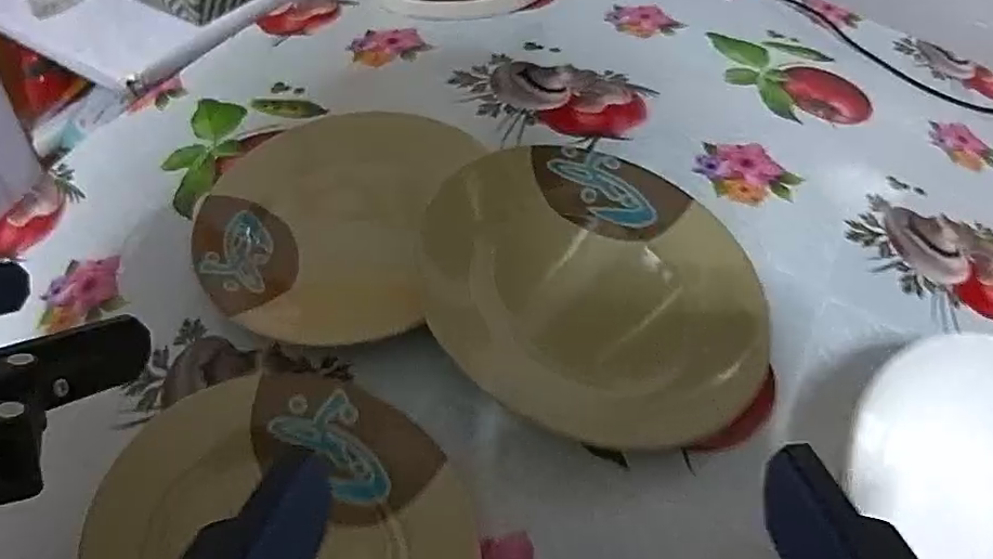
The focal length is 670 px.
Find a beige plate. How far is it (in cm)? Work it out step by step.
Pixel: (583, 287)
Edge pixels: (428, 210), (761, 385)
Span in pixels = √((761 − 428)² + (385 − 210)²) = 376 px
True span ≈ 14.6 cm
Depth = focal length × true span ÷ span in pixels = 670 × 14.6 ÷ 376 = 26.0 cm
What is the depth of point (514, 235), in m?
0.28
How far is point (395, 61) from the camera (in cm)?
40.7
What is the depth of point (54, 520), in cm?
20.2
